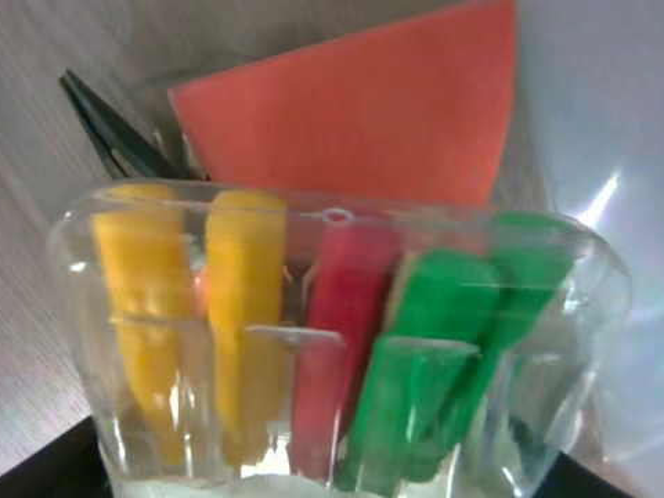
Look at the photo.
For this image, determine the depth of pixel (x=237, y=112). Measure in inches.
4.9
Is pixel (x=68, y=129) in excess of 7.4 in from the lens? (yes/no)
No
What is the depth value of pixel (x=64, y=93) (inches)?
5.3
